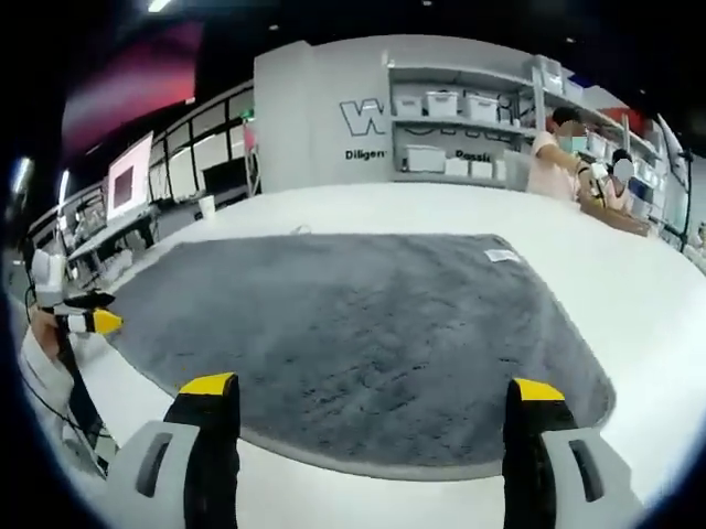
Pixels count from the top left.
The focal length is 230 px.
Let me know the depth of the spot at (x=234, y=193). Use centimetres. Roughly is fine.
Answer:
239 cm
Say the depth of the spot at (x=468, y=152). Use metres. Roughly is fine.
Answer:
2.28 m
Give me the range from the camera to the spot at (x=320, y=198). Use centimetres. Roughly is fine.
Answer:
79 cm
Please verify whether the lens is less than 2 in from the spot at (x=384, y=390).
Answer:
no
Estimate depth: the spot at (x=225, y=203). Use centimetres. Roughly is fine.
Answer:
230 cm
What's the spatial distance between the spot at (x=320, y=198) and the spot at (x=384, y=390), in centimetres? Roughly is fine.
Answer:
75 cm
